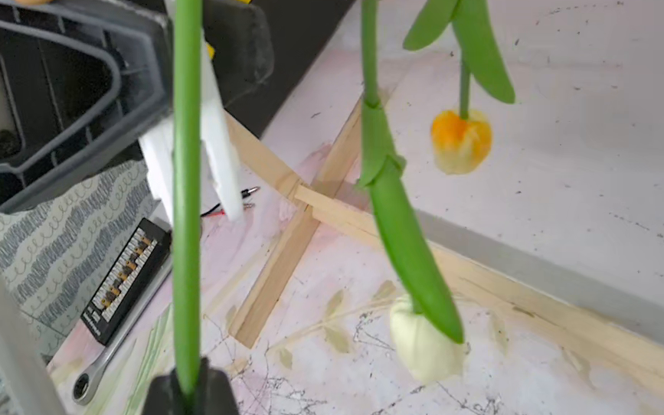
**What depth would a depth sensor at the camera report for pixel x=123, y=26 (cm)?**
Roughly 10.3 centimetres

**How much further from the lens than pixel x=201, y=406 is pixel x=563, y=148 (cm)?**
Roughly 36.0 centimetres

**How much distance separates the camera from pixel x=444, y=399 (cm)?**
Roughly 40.0 centimetres

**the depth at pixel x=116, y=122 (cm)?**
Roughly 12.0 centimetres

